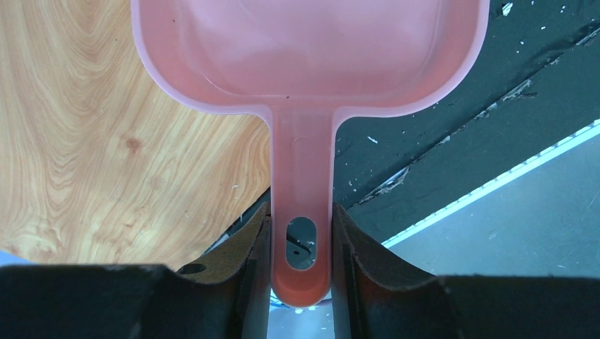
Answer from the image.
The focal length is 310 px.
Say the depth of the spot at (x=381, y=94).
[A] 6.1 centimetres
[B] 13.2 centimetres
B

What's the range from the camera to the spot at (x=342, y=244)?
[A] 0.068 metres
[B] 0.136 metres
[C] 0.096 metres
C

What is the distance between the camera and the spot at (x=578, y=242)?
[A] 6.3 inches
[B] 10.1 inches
B

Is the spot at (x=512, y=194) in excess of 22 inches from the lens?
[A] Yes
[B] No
B

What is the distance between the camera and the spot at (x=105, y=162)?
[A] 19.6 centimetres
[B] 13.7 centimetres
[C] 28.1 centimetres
C

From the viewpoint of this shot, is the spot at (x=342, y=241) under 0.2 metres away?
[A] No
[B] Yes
B

